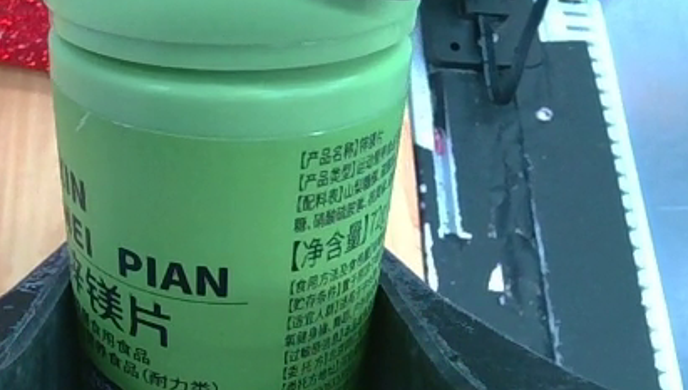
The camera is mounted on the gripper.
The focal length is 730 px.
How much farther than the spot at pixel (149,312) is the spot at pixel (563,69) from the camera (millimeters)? 368
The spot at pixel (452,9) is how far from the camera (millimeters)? 450
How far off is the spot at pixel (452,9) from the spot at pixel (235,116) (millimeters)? 394
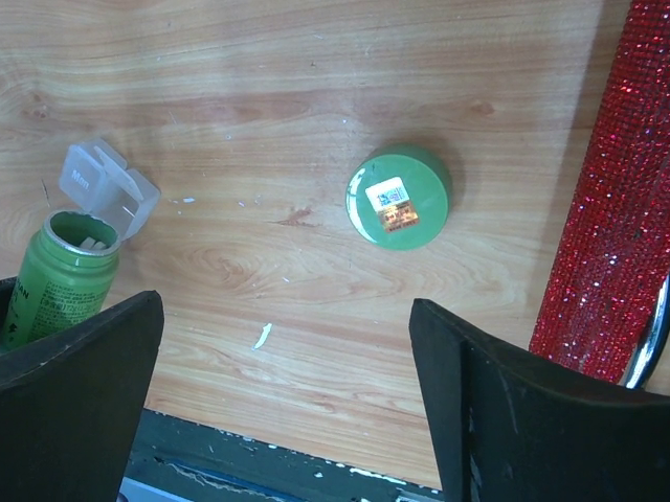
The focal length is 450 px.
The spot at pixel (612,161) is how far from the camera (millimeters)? 166
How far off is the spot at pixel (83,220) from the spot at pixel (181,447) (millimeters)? 264
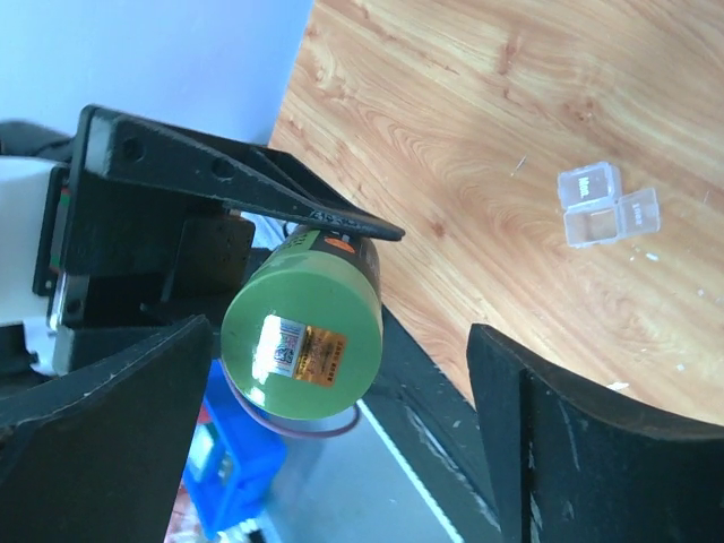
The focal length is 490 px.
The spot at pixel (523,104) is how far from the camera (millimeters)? 418
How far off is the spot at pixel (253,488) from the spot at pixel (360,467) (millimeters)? 231
